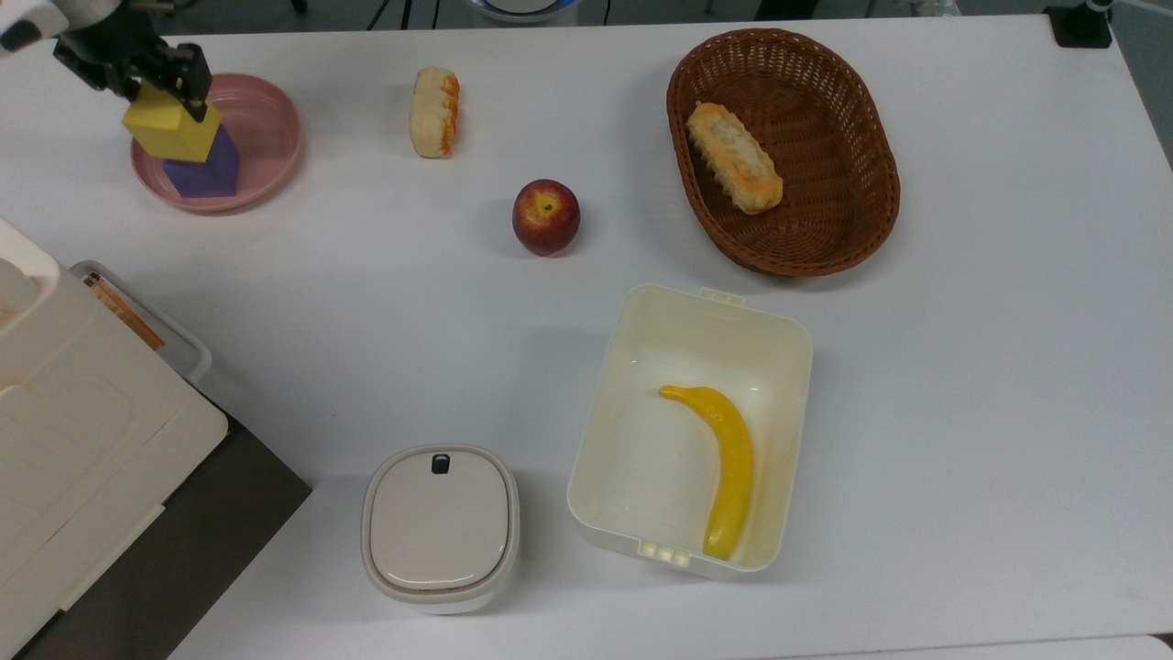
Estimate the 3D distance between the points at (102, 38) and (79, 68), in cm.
10.9
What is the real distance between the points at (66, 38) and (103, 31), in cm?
3.5
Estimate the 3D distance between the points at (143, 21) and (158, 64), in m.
0.04
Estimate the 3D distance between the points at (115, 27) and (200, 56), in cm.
8.5
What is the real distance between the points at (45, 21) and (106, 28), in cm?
5.0
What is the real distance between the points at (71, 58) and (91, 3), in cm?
14.0
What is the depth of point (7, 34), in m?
0.67
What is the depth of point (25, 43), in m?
0.68
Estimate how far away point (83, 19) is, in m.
0.69
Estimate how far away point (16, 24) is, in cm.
66.2
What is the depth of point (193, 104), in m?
0.85
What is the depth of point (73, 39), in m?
0.71
